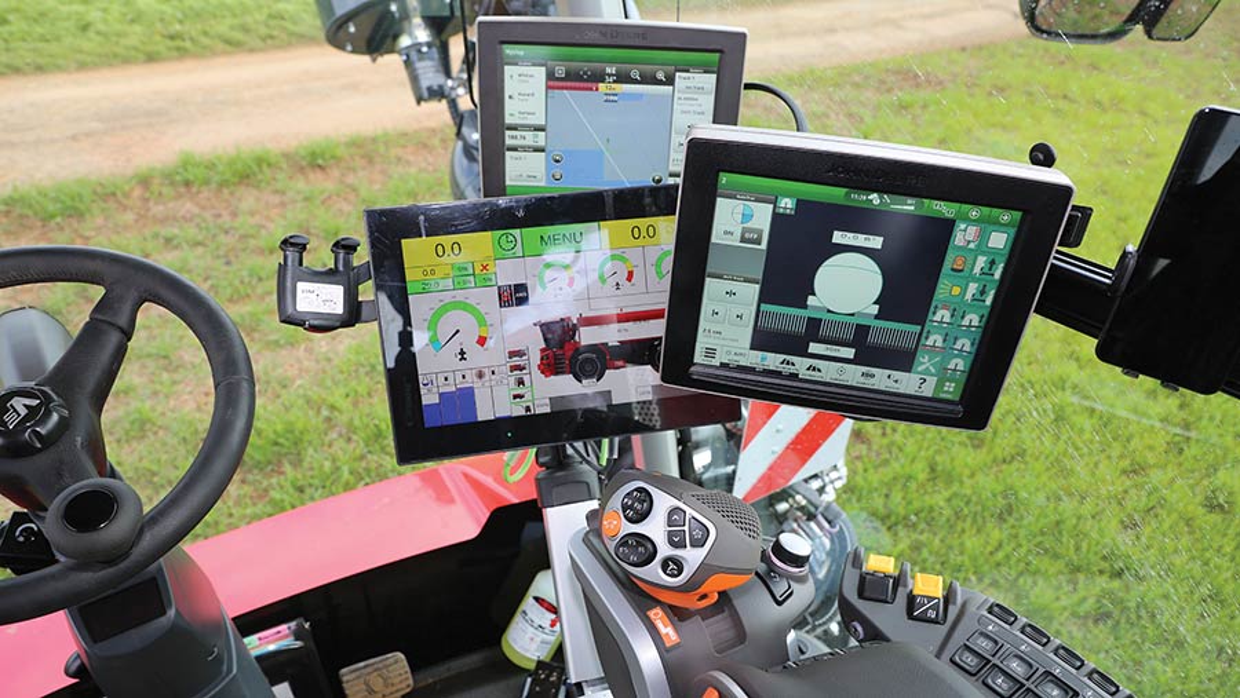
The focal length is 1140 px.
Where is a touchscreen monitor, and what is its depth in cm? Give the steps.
Position in the image: (860, 276)
Edge pixels: (675, 276), (1045, 273)
Size in the image = √((1045 - 675)² + (276 - 273)²) = 370 px
Physical size ≈ 25.6 cm
Distance = focal length × physical size / size in the image = 1140 × 25.6 / 370 = 78.9 cm
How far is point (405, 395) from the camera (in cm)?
89.3
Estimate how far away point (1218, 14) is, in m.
0.700
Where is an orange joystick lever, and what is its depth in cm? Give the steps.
Position in the image: (679, 537)
Edge pixels: (604, 504), (754, 570)
Size in the image = √((754 - 604)² + (570 - 504)²) = 164 px
Physical size ≈ 11.9 cm
Distance = focal length × physical size / size in the image = 1140 × 11.9 / 164 = 82.7 cm
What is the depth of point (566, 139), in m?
0.937
